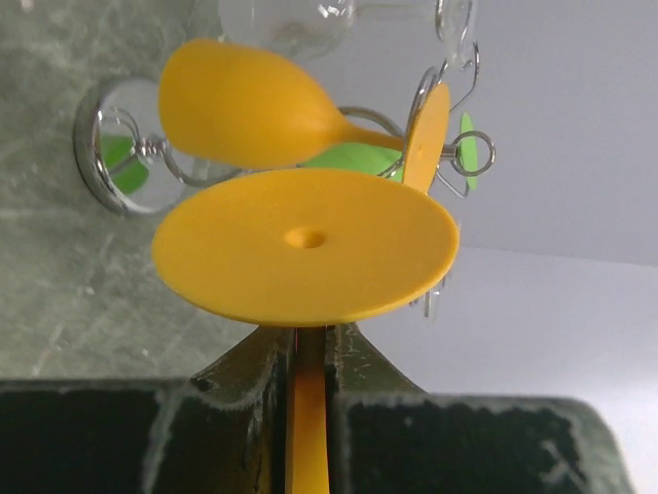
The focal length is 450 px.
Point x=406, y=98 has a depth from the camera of 70.9 centimetres.
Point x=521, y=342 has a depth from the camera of 90.5 centimetres.
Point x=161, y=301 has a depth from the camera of 54.1 centimetres.
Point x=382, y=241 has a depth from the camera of 10.5 centimetres.
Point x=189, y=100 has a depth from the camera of 27.1 centimetres.
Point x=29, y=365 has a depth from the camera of 40.1 centimetres.
